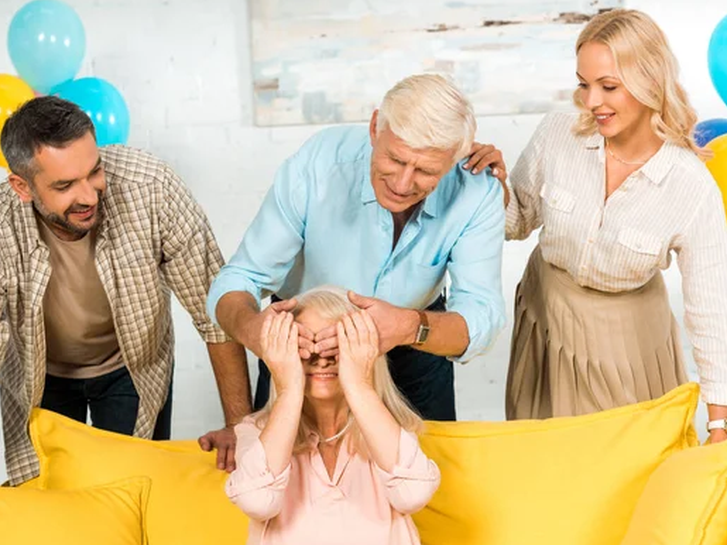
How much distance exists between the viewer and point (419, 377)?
2.59 metres

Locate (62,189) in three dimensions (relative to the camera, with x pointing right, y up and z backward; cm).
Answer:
(-60, 16, -227)

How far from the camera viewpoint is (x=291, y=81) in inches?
156

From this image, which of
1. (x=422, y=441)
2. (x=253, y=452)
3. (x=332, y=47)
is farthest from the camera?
(x=332, y=47)

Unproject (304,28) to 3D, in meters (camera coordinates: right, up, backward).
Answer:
(-0.20, 0.84, -3.94)

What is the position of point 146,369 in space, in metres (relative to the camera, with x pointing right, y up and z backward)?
(-0.50, -0.22, -2.64)

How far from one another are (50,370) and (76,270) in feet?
1.02

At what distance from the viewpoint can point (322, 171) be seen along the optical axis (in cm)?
233

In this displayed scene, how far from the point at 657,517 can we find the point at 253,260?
908 millimetres

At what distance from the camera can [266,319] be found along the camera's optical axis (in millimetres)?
1965

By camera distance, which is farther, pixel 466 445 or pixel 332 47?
pixel 332 47

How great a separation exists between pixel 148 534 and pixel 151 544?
0.07ft

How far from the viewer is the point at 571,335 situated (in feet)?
8.68

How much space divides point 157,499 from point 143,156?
0.74 m

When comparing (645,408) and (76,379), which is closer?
(645,408)

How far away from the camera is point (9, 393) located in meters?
2.63

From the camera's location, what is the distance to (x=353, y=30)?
3923mm

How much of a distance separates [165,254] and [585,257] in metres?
0.92

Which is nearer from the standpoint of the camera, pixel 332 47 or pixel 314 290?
pixel 314 290

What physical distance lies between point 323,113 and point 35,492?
6.93ft

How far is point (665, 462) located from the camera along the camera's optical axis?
2.14 meters

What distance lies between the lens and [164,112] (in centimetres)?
401

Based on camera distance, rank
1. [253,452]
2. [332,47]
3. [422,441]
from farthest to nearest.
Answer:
[332,47] → [422,441] → [253,452]
